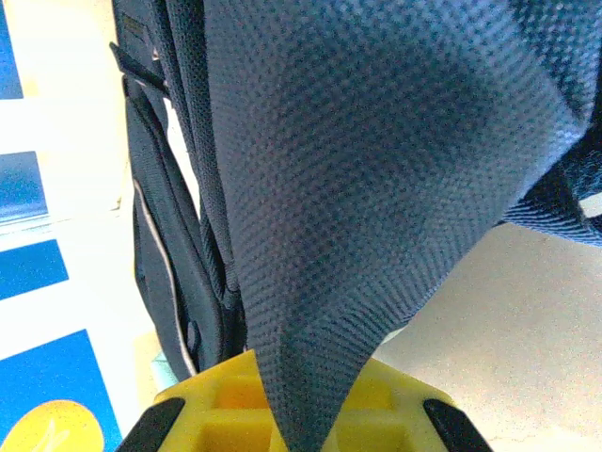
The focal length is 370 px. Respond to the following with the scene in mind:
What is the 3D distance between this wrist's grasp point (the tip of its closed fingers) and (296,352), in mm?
39

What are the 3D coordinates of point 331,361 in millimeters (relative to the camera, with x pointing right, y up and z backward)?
(5, -22, -60)

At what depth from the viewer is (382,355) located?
238 mm

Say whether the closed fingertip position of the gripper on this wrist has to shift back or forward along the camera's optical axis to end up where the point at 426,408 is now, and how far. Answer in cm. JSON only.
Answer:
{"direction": "back", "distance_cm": 3.3}

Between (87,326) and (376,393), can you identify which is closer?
(376,393)

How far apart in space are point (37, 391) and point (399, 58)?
0.878 meters

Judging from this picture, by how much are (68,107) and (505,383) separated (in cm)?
59.1

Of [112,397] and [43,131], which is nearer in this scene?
[43,131]

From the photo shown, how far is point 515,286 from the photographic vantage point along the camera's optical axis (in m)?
0.158

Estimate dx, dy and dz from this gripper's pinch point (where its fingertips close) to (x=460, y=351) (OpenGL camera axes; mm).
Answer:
(82, -32, -96)

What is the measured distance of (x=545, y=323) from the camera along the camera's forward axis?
0.152 metres

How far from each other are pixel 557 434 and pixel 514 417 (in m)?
0.017

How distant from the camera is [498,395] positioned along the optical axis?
0.584 ft

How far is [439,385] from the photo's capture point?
0.206m

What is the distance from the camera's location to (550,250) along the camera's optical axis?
14.4cm

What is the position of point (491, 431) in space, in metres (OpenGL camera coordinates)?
(0.099, -0.106, -0.186)

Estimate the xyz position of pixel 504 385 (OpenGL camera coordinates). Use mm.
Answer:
(99, -77, -174)

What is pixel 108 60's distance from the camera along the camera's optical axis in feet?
1.527

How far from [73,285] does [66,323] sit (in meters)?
0.078

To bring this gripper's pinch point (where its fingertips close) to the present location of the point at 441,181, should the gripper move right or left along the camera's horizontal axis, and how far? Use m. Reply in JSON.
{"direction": "right", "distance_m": 0.019}

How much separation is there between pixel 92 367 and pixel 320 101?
86.1 centimetres

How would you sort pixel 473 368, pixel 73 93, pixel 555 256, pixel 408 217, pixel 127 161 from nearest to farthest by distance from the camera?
pixel 408 217 → pixel 555 256 → pixel 473 368 → pixel 73 93 → pixel 127 161

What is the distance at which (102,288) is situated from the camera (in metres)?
0.796

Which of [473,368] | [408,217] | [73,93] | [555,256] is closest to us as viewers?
[408,217]

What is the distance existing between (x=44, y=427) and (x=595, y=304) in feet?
2.819

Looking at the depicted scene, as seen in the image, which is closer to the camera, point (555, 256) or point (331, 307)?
point (331, 307)

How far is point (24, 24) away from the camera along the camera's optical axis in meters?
0.382
